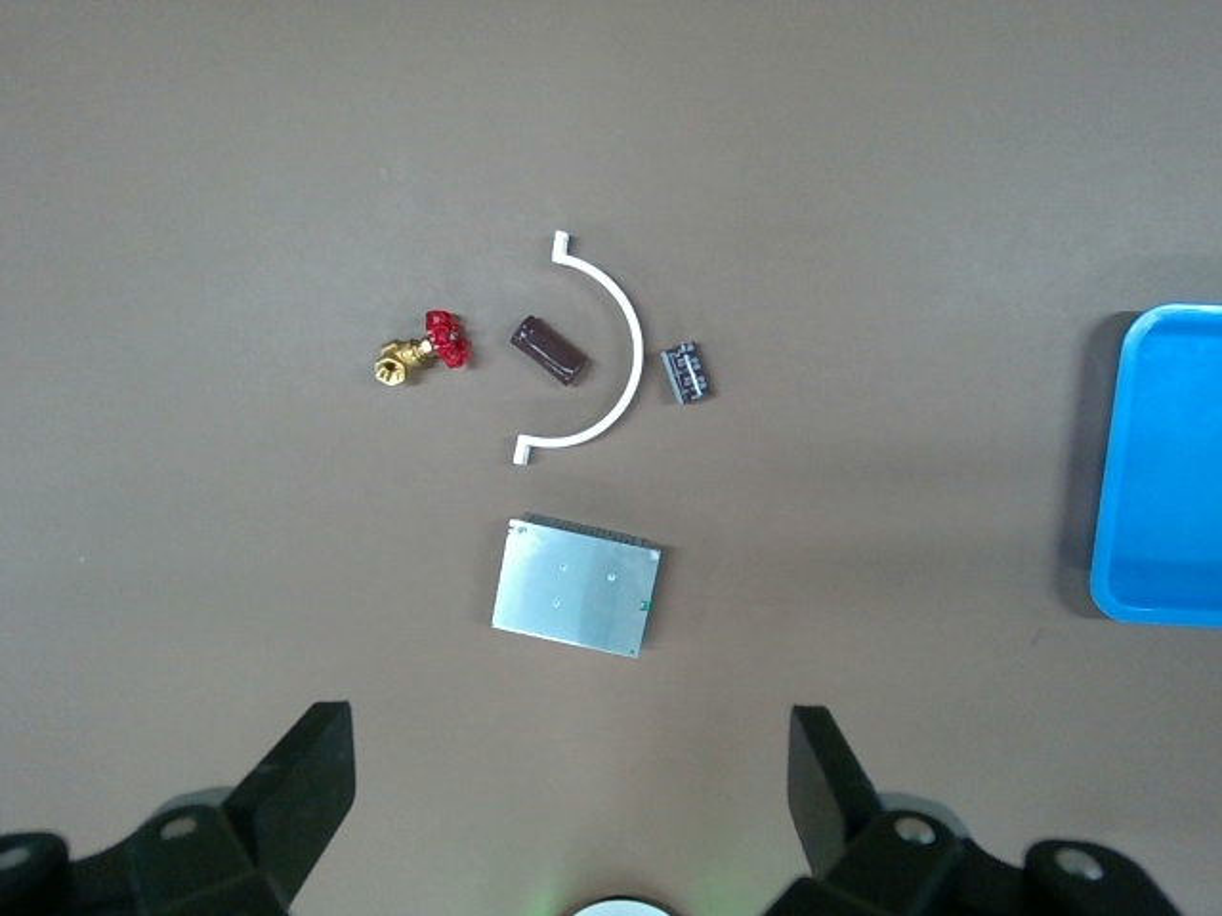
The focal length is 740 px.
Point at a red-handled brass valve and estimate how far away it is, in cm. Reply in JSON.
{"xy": [443, 342], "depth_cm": 60.2}
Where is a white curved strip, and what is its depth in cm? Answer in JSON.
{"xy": [562, 256], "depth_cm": 60.8}
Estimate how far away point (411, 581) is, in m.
0.680
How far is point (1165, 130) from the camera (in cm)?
59.0
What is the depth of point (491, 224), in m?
0.630
